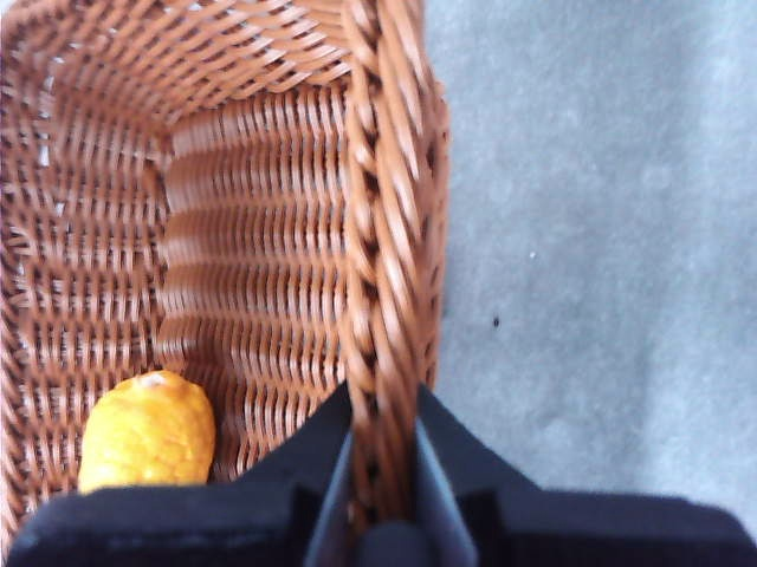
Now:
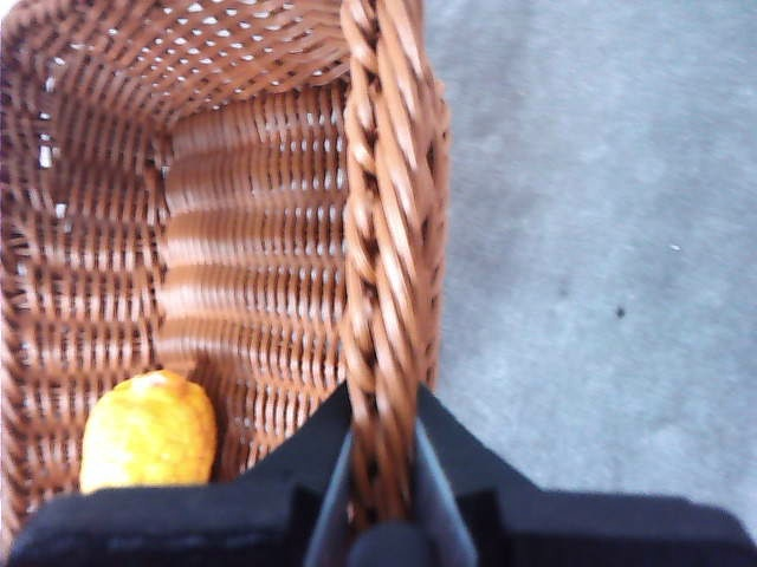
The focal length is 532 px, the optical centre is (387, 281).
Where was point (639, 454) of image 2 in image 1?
[534, 453]
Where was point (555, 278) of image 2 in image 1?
hidden
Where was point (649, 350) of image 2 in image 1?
[526, 351]
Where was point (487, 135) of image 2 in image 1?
hidden
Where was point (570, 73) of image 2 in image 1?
hidden
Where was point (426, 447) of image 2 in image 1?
on the gripper
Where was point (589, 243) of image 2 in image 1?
[460, 262]
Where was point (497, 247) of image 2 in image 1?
hidden
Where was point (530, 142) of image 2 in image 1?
hidden
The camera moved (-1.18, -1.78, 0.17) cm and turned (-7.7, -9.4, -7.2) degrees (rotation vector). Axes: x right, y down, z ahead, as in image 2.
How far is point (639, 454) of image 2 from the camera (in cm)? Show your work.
Same point in image 1: (534, 453)
Lens distortion: small
Corrected for the turn = (534, 453) rotated by (7.7, 9.4, 7.2) degrees = (606, 407)
Shift in y = 407 - 454 = -47 px
Pixels from centre = 407 - 281 = 126 px
Depth = (focal length * move down - pixels from centre * move ahead) / shift = (532 * (-1.78) - 126 * 0.17) / (-47) = (-946.96 - 21.42) / (-47) = -968.38 / (-47) = 20.6 cm
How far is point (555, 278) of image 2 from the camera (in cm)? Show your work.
Same point in image 1: hidden, so can't triangulate
Depth by eye: about 23.7 cm
